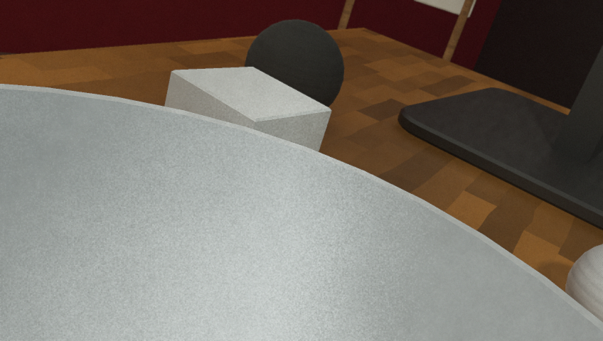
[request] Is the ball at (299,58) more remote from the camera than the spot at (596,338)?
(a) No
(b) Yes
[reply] (b)
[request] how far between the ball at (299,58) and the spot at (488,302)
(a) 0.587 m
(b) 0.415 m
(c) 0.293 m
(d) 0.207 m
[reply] (d)
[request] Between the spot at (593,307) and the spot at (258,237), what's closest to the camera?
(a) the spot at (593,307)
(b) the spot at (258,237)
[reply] (b)
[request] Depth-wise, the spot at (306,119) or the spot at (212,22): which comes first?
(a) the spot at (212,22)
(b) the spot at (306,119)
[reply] (b)
